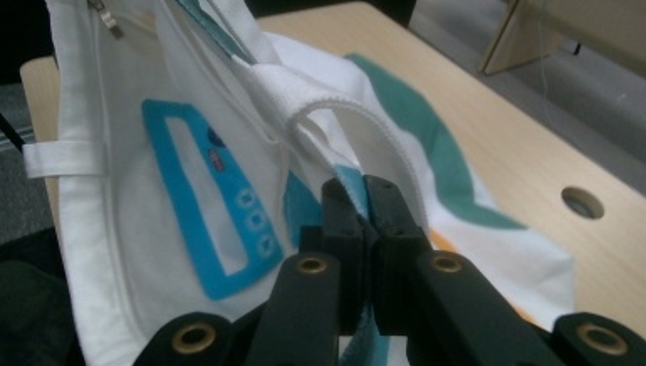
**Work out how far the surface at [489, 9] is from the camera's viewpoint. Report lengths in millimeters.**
2241 millimeters

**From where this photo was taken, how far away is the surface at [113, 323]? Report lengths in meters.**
0.271 meters

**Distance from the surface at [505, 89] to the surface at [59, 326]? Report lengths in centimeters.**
188.0 centimeters

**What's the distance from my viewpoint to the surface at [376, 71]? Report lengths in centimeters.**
53.6 centimeters

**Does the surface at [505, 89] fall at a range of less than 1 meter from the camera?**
No

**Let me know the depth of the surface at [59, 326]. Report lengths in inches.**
14.1 inches

